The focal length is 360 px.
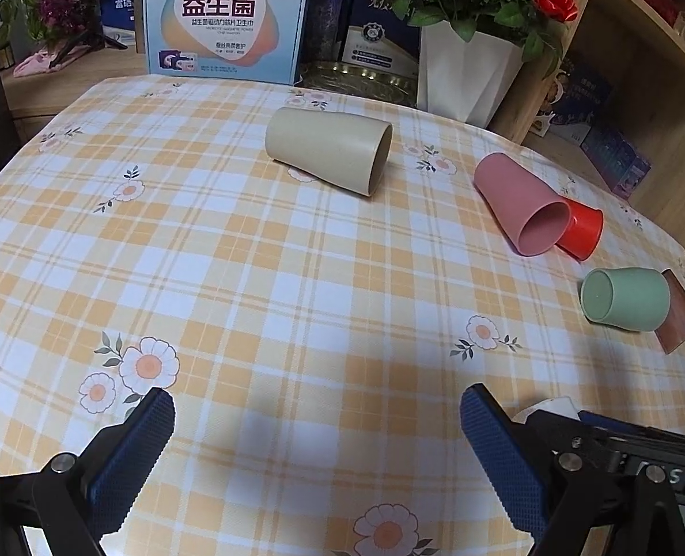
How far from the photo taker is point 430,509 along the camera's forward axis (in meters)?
0.17

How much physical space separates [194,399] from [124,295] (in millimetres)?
93

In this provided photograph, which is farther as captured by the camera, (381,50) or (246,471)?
(381,50)

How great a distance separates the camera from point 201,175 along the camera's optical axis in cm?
30.3

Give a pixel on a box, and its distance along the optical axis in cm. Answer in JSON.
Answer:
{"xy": [226, 22], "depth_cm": 43.0}

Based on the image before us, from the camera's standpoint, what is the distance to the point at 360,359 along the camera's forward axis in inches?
8.89

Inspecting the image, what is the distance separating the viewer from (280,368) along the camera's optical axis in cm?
21.0

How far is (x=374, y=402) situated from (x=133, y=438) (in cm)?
15.8

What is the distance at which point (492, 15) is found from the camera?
304 mm

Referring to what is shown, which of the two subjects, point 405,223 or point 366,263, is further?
point 405,223

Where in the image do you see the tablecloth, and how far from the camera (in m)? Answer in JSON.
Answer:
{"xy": [260, 278], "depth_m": 0.247}

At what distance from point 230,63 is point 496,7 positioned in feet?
1.37

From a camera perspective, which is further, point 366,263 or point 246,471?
point 366,263

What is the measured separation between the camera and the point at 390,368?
0.23 metres

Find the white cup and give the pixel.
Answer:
(551, 408)

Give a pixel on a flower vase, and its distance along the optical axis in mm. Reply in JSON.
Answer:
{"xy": [468, 71], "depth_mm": 412}

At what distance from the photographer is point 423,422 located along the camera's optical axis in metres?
0.21

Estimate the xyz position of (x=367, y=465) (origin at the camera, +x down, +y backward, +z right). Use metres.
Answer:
(0.108, -0.184, 0.016)

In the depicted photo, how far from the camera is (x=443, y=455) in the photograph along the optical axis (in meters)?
0.20

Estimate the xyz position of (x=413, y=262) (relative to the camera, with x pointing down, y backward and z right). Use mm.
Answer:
(-13, -290, 59)

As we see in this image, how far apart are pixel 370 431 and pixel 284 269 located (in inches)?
5.09
